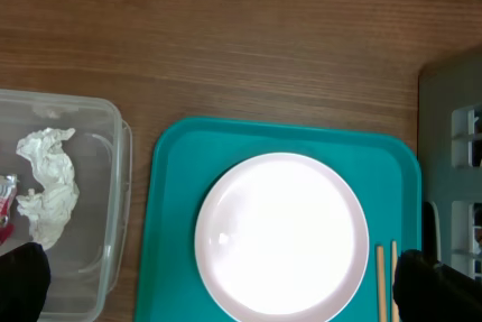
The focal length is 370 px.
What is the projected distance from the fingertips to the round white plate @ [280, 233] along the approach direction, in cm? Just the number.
24.1
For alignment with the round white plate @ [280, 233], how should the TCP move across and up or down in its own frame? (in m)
right 0.064, down 0.202
